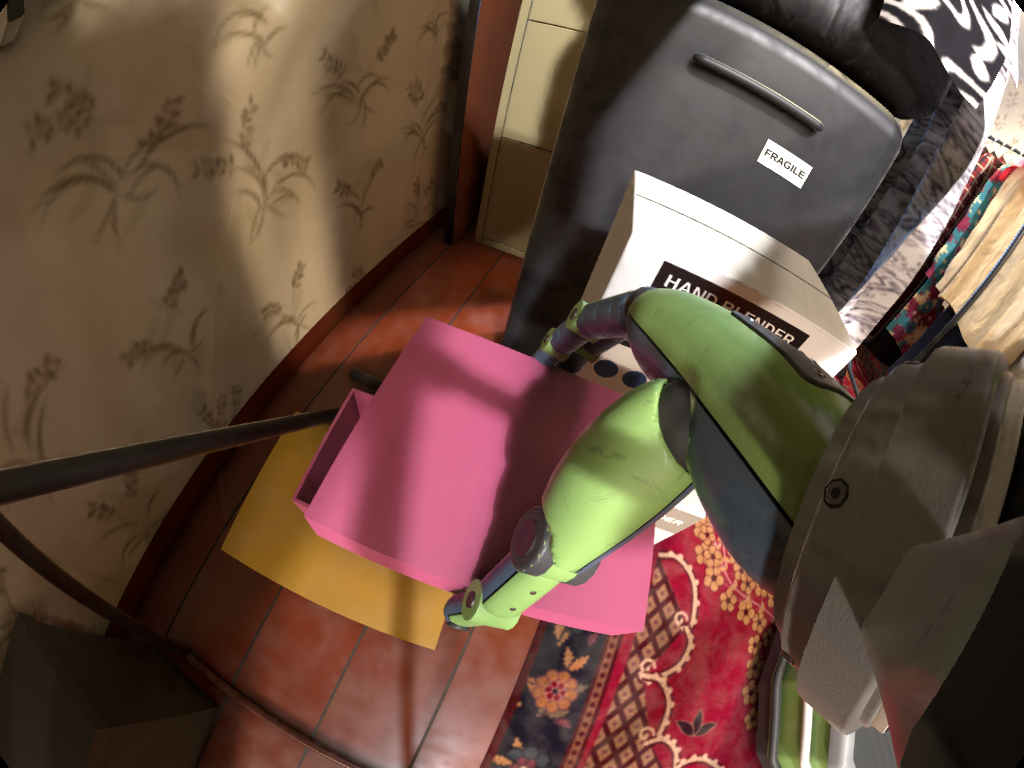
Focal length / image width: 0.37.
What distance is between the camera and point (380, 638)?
0.46 m

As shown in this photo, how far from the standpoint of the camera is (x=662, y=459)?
0.244 feet

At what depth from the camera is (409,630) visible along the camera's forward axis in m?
0.31

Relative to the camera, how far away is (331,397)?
2.275 feet

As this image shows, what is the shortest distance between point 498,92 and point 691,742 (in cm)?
155.3

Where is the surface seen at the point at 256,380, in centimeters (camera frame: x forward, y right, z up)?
(59.2, -46.9, 0.6)

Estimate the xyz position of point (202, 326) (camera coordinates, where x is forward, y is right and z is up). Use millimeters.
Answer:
(421, -448, 83)

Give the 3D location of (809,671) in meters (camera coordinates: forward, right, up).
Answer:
(0.029, 0.039, -0.038)

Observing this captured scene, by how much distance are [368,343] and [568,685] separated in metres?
0.76

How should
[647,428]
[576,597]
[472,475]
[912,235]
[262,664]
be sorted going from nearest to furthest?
[647,428], [576,597], [472,475], [912,235], [262,664]

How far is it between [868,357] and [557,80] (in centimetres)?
193.2

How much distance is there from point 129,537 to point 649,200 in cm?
78.3

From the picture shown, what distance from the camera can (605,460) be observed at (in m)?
0.08

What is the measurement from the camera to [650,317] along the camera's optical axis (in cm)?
10.0

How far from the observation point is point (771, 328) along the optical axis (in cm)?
20.8

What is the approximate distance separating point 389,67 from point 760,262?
709mm

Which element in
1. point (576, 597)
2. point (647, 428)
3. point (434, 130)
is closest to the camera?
point (647, 428)

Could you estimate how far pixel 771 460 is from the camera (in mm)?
49

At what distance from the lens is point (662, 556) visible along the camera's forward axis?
0.63 m

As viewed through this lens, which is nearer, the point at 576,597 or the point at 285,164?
the point at 576,597

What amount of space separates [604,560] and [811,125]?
426mm

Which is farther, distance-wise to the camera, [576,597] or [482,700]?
[482,700]

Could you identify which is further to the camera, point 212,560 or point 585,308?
point 212,560
